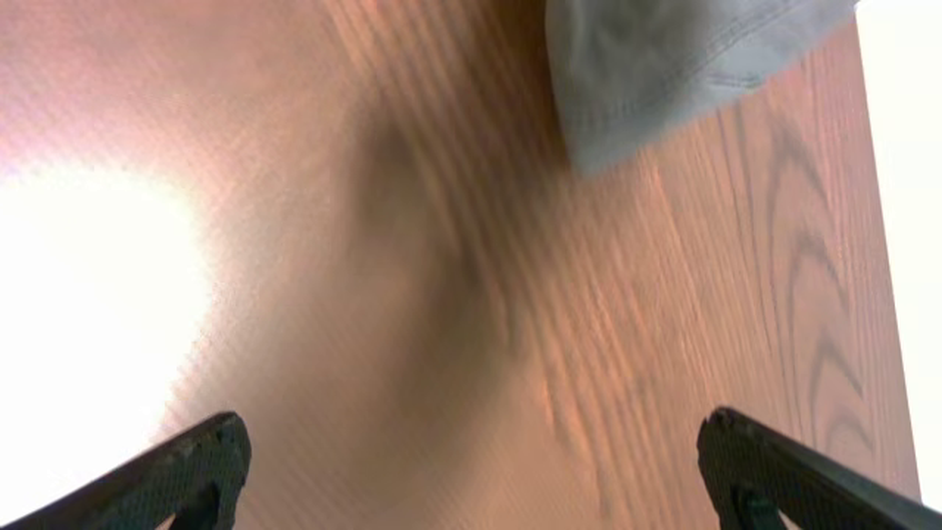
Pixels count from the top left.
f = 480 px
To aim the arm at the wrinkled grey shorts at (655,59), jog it 3.7 inches right and 2.4 inches up.
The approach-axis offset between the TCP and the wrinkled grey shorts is 7.8 inches.
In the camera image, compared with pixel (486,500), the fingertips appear higher.
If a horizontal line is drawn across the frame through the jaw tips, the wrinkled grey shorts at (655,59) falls above it.
